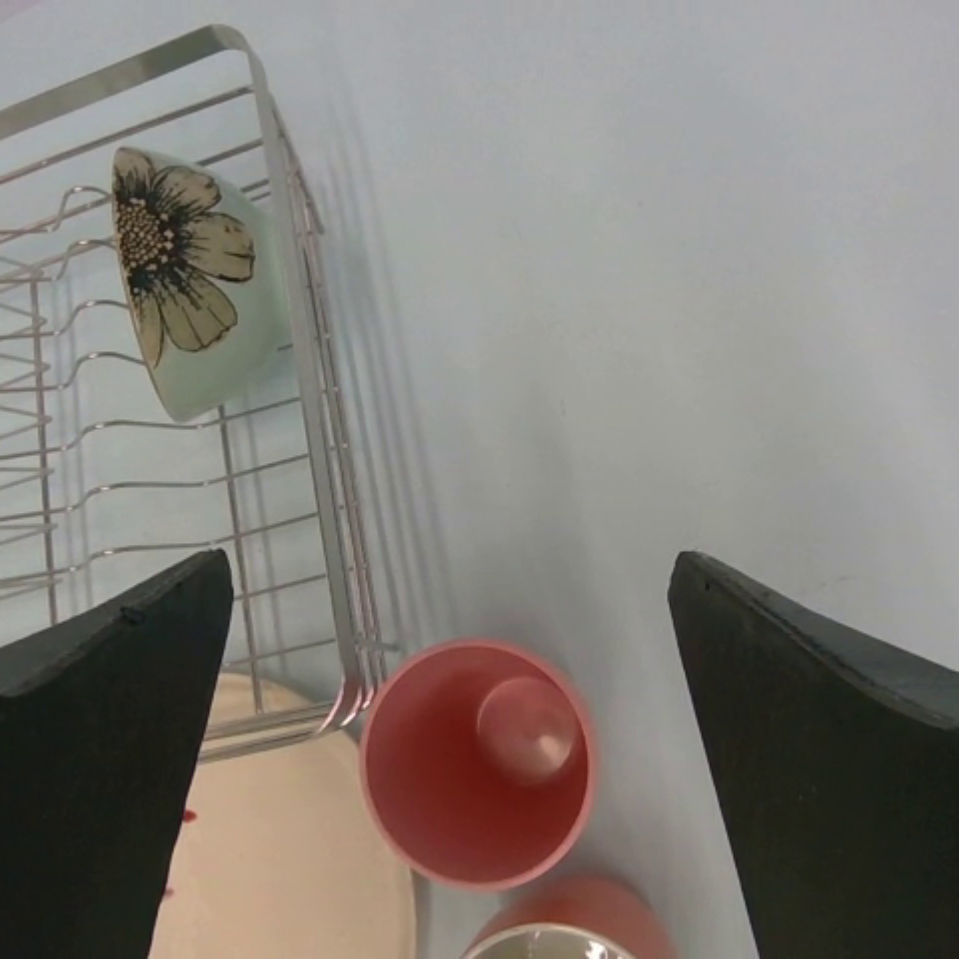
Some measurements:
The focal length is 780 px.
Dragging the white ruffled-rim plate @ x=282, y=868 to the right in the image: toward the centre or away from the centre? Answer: Toward the centre.
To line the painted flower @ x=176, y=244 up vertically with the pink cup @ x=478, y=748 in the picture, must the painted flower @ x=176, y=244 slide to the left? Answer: No.
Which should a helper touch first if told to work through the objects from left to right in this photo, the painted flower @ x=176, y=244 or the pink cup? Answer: The painted flower.
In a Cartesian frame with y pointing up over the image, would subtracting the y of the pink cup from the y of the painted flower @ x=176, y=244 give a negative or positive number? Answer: Positive.
